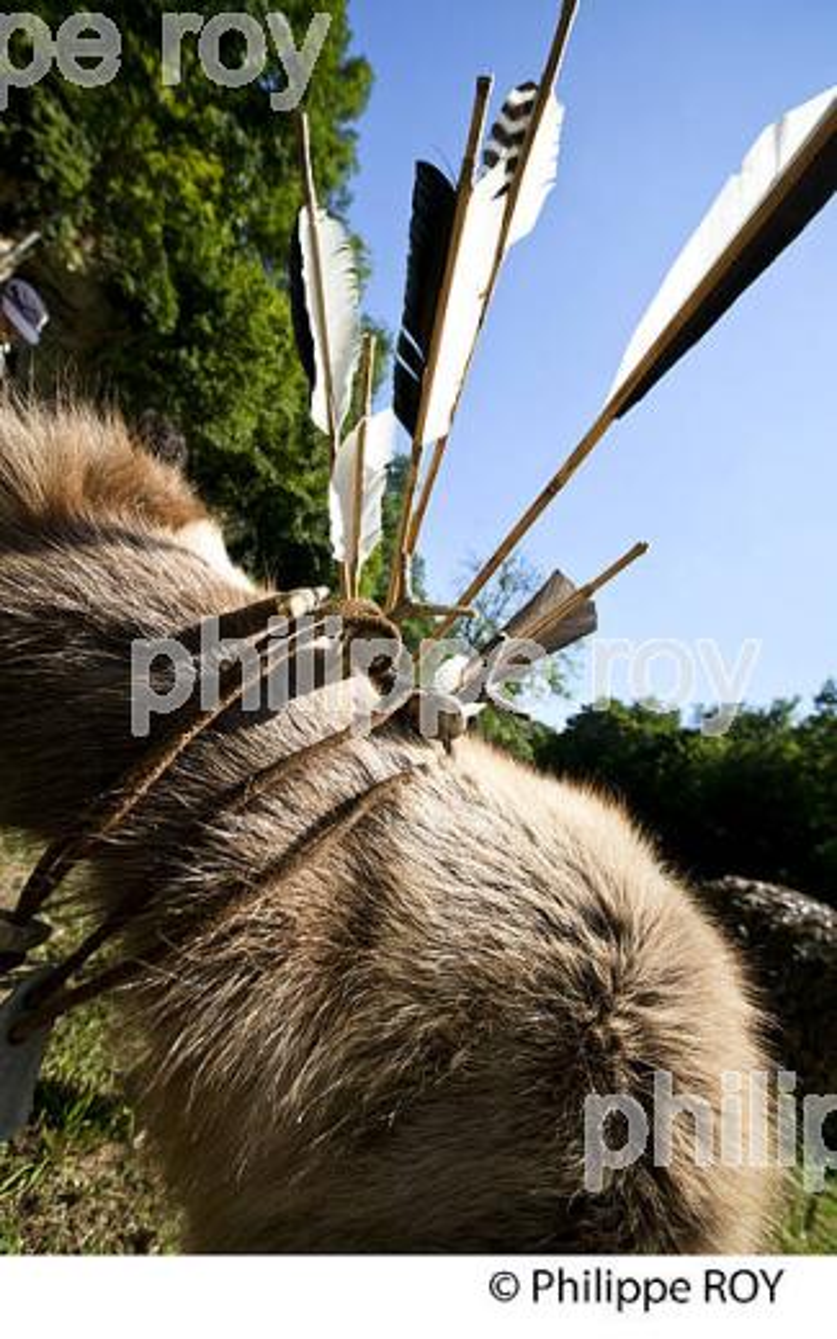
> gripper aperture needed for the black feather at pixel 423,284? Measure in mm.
20
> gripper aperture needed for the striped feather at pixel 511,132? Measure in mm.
21
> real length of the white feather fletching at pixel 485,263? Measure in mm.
223
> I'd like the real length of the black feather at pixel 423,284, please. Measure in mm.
171
